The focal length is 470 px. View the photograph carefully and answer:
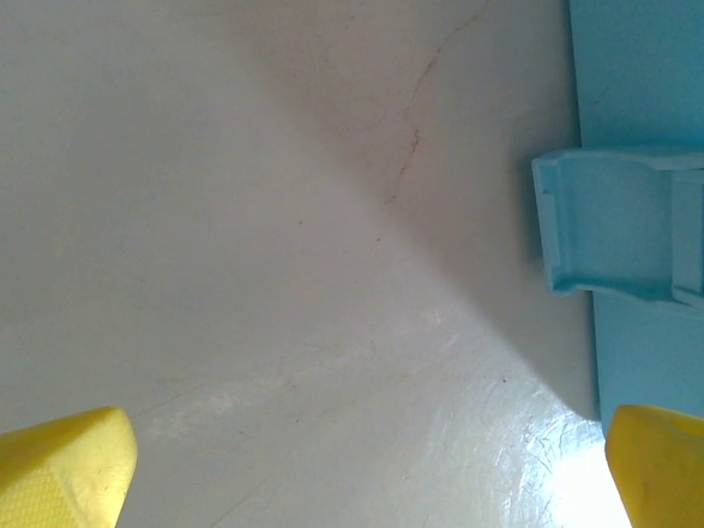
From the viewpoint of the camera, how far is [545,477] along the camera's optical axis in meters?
0.21

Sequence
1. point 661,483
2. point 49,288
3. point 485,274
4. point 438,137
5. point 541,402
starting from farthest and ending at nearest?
point 541,402 > point 485,274 > point 438,137 > point 49,288 > point 661,483

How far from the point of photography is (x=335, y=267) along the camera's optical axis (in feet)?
0.45

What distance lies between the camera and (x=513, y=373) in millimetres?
180

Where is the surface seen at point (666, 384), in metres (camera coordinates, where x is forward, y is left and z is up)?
(0.154, -0.105, -0.040)

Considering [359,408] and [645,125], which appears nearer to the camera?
[645,125]

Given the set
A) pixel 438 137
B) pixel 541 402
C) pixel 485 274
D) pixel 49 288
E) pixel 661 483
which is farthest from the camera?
pixel 541 402

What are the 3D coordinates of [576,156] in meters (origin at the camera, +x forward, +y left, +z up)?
(0.137, -0.066, 0.032)

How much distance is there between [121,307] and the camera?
11.9 cm

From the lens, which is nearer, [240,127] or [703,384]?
[240,127]

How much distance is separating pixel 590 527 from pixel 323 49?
0.826 feet

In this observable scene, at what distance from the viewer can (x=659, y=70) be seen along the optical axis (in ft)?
0.39

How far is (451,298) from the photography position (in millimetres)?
157

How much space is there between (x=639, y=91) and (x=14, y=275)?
0.16 m

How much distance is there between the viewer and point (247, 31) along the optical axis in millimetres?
111

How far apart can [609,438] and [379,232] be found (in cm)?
7.8

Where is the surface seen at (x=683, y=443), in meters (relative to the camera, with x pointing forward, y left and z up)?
(0.073, -0.052, -0.028)

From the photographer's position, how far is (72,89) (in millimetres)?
102

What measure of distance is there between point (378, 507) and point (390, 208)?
11.1 cm

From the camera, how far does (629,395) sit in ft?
0.58

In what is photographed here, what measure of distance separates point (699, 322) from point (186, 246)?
0.468 feet

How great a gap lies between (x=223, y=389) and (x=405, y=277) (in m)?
0.06

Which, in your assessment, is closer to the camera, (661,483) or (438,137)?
(661,483)
